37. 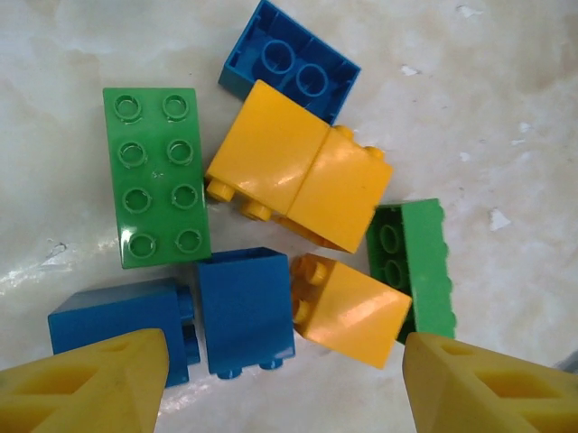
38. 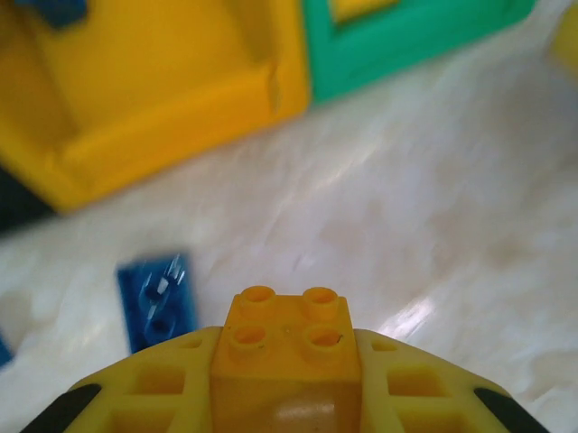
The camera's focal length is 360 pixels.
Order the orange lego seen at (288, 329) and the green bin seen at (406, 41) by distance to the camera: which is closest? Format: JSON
{"result": "orange lego"}
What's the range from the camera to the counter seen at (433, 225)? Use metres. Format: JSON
{"result_m": 0.204}
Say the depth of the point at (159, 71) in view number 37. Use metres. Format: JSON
{"result_m": 0.144}
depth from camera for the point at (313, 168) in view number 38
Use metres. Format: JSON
{"result_m": 0.197}
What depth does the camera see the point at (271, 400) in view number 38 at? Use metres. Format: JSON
{"result_m": 0.065}
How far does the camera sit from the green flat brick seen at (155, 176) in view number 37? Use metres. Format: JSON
{"result_m": 0.125}
